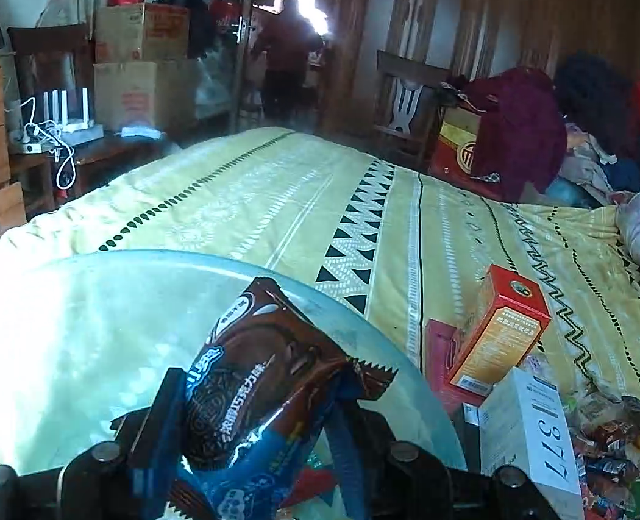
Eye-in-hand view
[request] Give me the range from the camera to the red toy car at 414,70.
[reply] I don't see a red toy car.
[request] Range to the point at 466,223?
[reply] 38.3 inches
[request] depth from camera for the point at 210,100
[reply] 72.7 inches
[request] Is there a pale green translucent basin in this image? Return a boolean.
[reply] true
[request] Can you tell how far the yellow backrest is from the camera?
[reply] I can't spot any yellow backrest.
